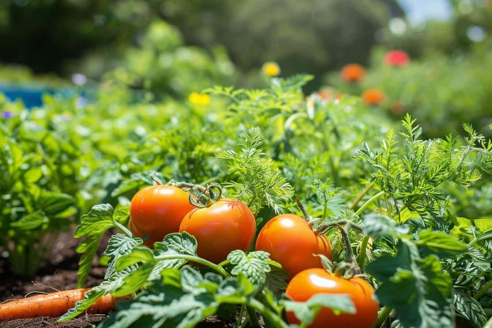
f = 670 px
### Of the plant stem at 196,260 and the tomato leaf at 92,236, which one is farther from the camera?
The tomato leaf.

### Give an estimate of the distance between the ripe tomato at 293,243 and the plant stem at 196,260.
About 3.5 inches.

### Looking from the camera, how much further away is the surface at 291,250 than the surface at 412,272?
About 3.4 inches.

### The tomato leaf at 92,236 is how far from the surface at 291,250?
About 8.0 inches.

### How far is the surface at 382,246 from the surface at 202,234?
About 6.5 inches.

### Estimate the distance from the camera to the ripe tomato at 293,243.
About 23.4 inches.

### Is the surface at 202,234 more than 60 inches from where the picture was taken?
No.

### Is the surface at 382,246 less than 40 inches away from where the picture was taken?
Yes.

